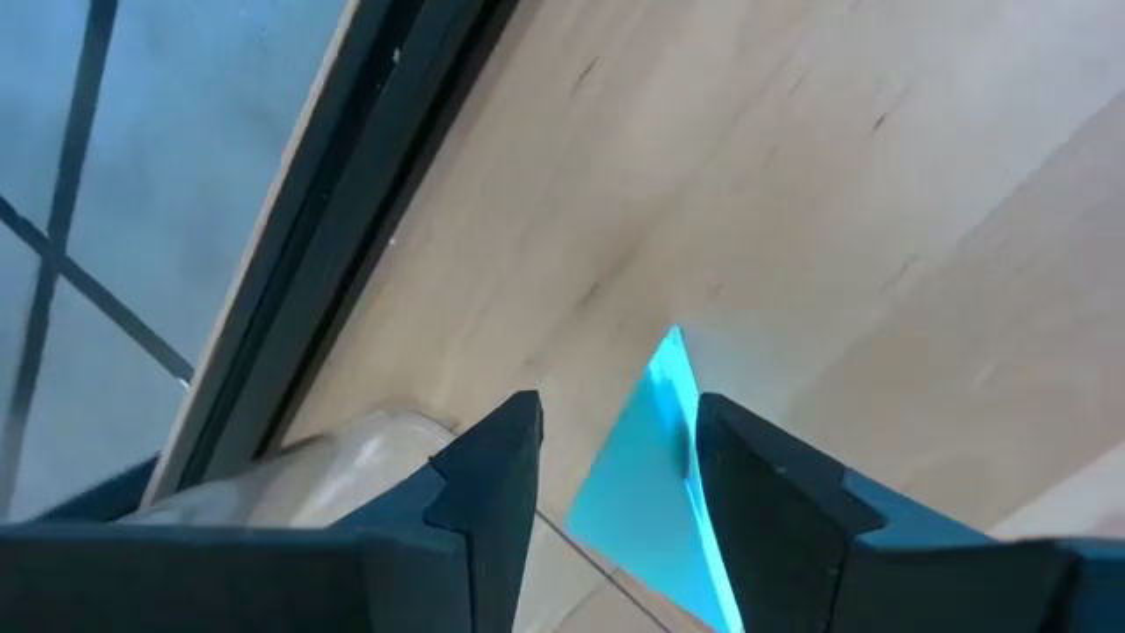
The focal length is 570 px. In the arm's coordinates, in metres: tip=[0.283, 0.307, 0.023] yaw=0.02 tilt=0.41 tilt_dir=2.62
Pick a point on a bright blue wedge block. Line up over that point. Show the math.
Bright blue wedge block: pixel (651, 466)
Spot straight below the gripper: (643, 395)
Gap right in the picture: about 0.002 m
Gap up in the picture: about -0.017 m
Picture right, in the arm's axes = (cos(yaw), sin(yaw)) = (cos(0.02), sin(0.02)) = (1.000, 0.020)
Picture up, in the arm's axes = (-sin(yaw), cos(yaw)) = (-0.020, 1.000)
Move = gap right * picture right + gap up * picture up = 0.002 * (1.000, 0.020) + (-0.017) * (-0.020, 1.000) = (0.002, -0.017) m
New position = tip + move = (0.283, 0.307) + (0.002, -0.017) = (0.285, 0.290) m
Distance to move = sqrt(0.002^2 + (-0.017)^2) = 0.017 m
Lined up before the move (within 0.02 m)? 0.017 < 0.02, so yes
